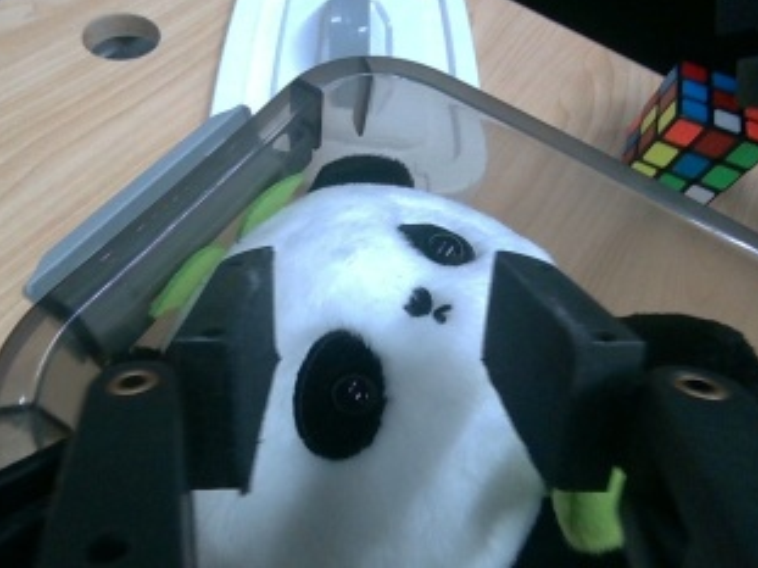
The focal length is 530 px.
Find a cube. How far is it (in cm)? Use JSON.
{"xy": [698, 140], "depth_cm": 30.3}
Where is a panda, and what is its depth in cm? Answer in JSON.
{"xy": [396, 481], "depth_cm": 11.2}
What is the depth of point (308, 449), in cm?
11.5
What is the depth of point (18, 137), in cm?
29.8
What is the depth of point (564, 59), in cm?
40.2
